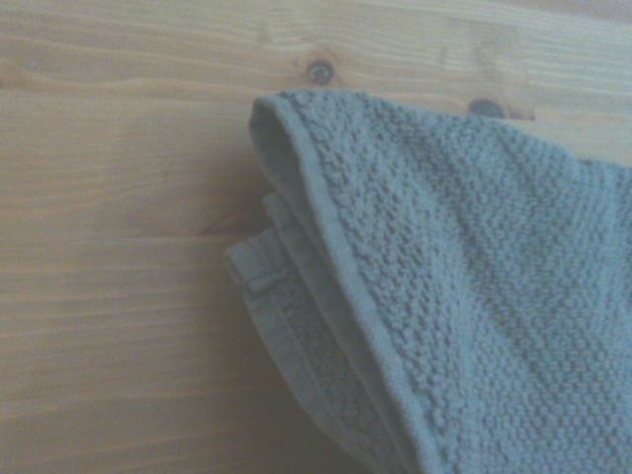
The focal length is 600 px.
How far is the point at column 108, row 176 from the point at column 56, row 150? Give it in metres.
0.016
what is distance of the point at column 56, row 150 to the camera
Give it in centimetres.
17.9
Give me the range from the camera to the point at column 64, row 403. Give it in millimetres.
164
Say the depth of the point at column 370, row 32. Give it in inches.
9.3
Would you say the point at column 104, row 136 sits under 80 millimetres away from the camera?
no
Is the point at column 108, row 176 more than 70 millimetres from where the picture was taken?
yes
